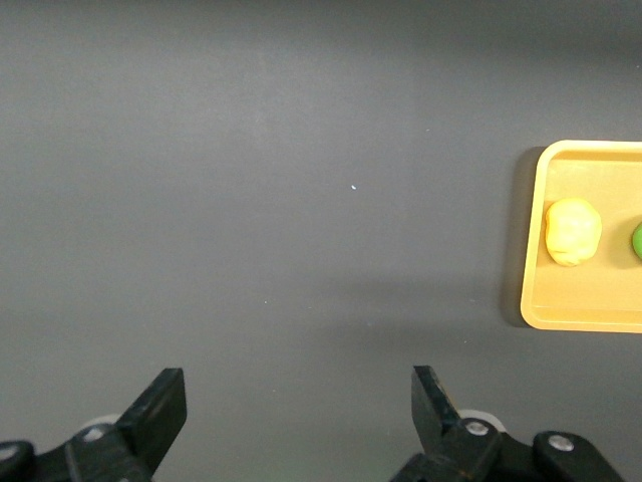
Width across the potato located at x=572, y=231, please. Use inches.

I'd estimate 3 in.

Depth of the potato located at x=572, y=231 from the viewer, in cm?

50 cm.

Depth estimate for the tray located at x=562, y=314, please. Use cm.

Maybe 55 cm.

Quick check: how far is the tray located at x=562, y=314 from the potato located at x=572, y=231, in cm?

Close to 13 cm.

